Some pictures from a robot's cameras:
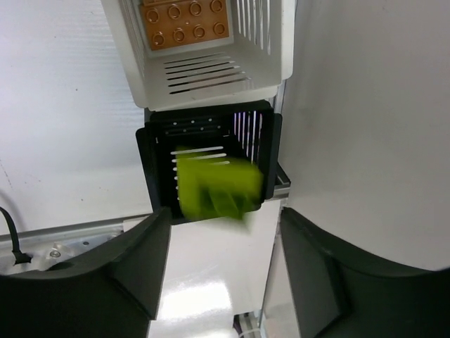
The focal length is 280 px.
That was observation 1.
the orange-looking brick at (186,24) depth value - 20.9 centimetres
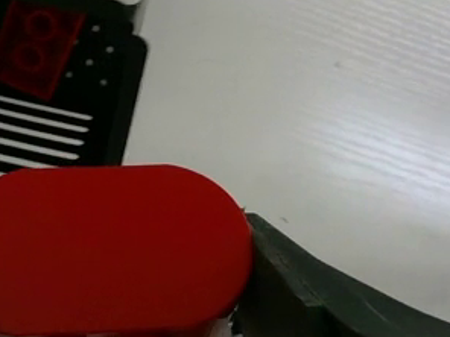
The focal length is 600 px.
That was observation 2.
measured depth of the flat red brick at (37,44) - 25.3 centimetres
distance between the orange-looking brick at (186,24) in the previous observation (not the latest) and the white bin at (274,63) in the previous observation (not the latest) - 9.3 centimetres
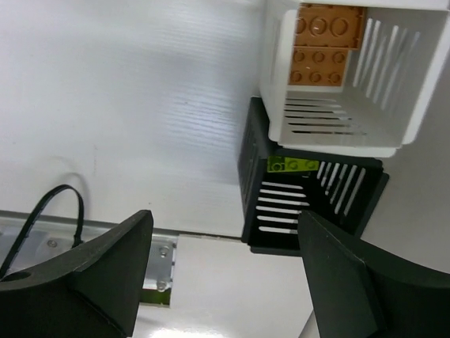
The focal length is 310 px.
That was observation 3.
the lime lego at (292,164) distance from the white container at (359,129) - 8.6 centimetres
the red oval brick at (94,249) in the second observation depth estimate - 11.4 centimetres
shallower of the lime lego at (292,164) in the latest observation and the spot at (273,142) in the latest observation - the spot at (273,142) in the latest observation
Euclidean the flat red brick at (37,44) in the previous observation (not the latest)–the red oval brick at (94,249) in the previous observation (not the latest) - 16.5 centimetres
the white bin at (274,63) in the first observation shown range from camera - 15.8 centimetres
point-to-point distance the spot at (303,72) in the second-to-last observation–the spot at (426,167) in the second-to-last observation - 8.3 centimetres
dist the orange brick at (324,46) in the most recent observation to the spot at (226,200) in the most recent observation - 17.5 centimetres
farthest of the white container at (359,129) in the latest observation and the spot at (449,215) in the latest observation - the spot at (449,215) in the latest observation
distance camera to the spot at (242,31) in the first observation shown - 20.5 centimetres
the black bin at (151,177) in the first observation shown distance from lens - 17.1 centimetres
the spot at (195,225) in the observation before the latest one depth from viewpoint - 12.5 centimetres
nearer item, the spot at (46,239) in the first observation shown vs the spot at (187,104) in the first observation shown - the spot at (187,104) in the first observation shown
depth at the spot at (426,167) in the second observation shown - 31.8 centimetres
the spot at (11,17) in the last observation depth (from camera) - 23.8 centimetres
